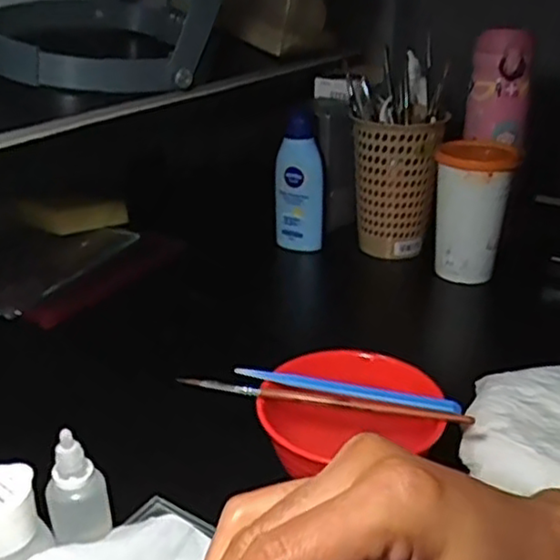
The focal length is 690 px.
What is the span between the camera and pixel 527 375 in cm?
45.9

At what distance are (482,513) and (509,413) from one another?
8.50 inches

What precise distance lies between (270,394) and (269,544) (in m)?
0.21

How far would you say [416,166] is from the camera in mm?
669

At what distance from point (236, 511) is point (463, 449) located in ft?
0.70

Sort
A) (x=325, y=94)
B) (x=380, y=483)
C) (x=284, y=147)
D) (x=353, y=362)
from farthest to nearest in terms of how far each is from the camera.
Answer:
(x=325, y=94), (x=284, y=147), (x=353, y=362), (x=380, y=483)

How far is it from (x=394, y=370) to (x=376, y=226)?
281mm

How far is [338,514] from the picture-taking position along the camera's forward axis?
20.8 centimetres

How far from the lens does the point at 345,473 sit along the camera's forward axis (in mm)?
231

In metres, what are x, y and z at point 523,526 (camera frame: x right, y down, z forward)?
(0.080, 0.081, 0.227)

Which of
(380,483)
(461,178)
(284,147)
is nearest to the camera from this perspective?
(380,483)

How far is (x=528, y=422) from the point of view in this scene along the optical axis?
420 mm

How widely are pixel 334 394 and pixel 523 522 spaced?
0.629 feet

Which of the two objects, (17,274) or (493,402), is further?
(17,274)

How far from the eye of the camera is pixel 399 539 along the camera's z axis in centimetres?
20.6

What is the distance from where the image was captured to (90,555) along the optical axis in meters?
0.34

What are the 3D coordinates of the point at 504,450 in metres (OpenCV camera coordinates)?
(0.129, 0.098, 0.400)

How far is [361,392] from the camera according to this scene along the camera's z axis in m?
0.41

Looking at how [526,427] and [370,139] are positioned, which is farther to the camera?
[370,139]

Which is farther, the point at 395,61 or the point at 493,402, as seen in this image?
the point at 395,61

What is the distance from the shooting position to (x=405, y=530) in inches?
8.12

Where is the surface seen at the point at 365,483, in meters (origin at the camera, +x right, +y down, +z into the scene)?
(0.026, 0.063, 0.213)

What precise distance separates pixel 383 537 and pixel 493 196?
1.546 ft
